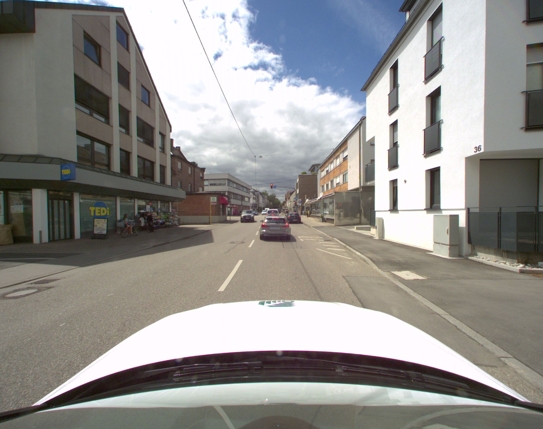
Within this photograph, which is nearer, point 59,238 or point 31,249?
point 31,249

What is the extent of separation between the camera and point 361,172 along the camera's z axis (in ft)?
72.0

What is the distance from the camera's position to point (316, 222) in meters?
27.4

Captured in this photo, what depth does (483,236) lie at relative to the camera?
21.5 ft

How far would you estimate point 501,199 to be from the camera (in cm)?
724

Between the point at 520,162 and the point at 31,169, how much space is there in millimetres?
19013

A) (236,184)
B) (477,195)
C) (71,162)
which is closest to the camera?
(477,195)

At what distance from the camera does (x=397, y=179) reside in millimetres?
11182

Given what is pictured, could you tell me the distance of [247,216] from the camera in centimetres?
3192

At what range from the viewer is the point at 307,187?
2363 inches

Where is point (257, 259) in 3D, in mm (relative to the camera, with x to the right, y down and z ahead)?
(-477, 1510, 7544)

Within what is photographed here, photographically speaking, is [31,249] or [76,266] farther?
[31,249]

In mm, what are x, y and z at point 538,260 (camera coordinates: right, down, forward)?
(6850, 1170, 5602)

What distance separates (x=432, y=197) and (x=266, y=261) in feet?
23.5

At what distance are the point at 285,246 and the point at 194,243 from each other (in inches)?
210

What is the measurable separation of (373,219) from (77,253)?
1529 centimetres

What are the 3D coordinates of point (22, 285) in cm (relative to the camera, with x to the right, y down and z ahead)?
(-595, 168, 532)

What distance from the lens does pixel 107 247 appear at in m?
10.5

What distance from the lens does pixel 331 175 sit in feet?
112

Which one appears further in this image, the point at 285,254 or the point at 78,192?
the point at 78,192

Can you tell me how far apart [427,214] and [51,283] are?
1228 cm

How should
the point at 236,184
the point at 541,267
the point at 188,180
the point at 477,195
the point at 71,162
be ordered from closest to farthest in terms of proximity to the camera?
the point at 541,267 < the point at 477,195 < the point at 71,162 < the point at 188,180 < the point at 236,184

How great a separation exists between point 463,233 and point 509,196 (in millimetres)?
2018
